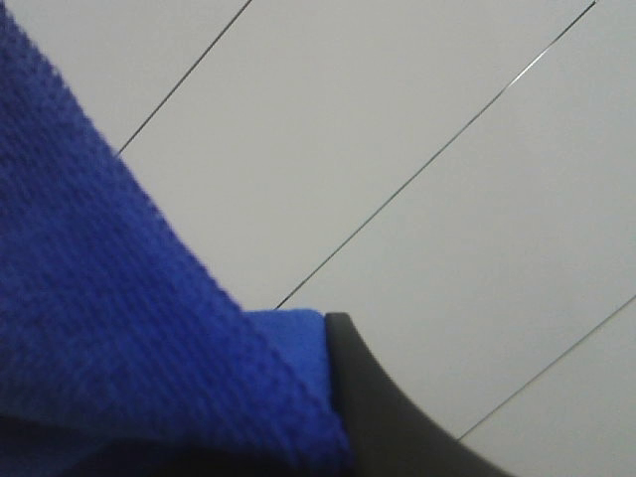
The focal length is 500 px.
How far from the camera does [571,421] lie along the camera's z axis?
0.712 metres

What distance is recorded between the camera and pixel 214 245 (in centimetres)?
64.7

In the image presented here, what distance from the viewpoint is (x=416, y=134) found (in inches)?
23.13

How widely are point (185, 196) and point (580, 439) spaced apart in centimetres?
65.1

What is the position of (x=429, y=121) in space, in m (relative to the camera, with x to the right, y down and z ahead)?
(0.130, -0.116, 0.581)

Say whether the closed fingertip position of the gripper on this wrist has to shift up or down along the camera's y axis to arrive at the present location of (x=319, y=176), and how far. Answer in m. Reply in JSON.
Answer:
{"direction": "up", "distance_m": 0.086}

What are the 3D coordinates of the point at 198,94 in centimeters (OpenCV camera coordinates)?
(-14.0, -14.8, 58.3)

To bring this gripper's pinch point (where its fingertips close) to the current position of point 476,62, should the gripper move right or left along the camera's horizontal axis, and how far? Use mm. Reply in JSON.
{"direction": "right", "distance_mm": 176}

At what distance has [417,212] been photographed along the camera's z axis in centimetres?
62.6

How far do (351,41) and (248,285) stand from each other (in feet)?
1.088

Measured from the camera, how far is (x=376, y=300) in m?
0.666

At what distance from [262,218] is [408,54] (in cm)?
26.1

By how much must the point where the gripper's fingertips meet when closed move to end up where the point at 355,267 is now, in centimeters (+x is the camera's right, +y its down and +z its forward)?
(4.9, 3.0, 53.1)

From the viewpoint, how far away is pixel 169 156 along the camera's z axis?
61.3 cm

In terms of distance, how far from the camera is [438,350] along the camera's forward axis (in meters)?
0.685

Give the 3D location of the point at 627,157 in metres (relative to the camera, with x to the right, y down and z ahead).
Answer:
(0.364, -0.075, 0.591)

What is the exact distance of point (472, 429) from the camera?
28.56 inches

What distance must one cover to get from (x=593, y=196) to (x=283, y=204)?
14.91 inches

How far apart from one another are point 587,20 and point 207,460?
2.040 ft

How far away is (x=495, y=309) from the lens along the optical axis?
663 millimetres

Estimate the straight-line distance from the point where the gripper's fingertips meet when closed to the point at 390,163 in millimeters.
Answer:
500

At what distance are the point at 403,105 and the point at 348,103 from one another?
0.064 m
